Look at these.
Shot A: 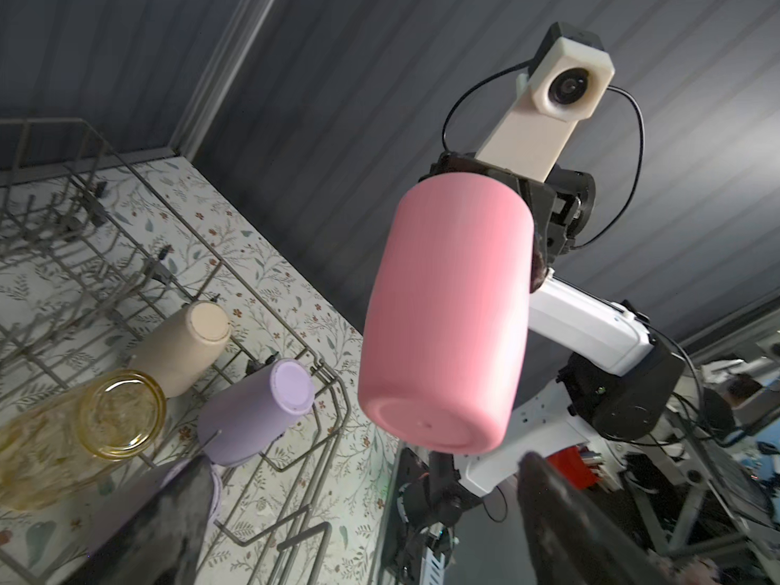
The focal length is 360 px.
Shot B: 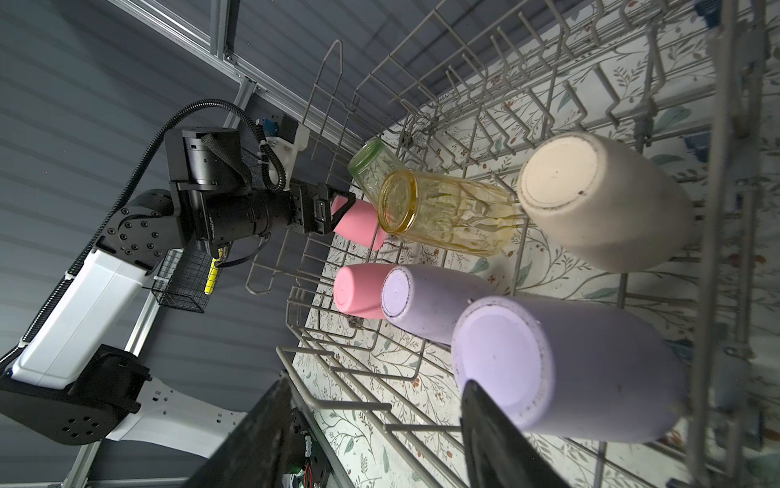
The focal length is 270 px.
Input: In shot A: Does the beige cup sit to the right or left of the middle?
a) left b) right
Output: a
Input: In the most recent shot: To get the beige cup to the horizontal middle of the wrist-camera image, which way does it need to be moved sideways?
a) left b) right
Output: a
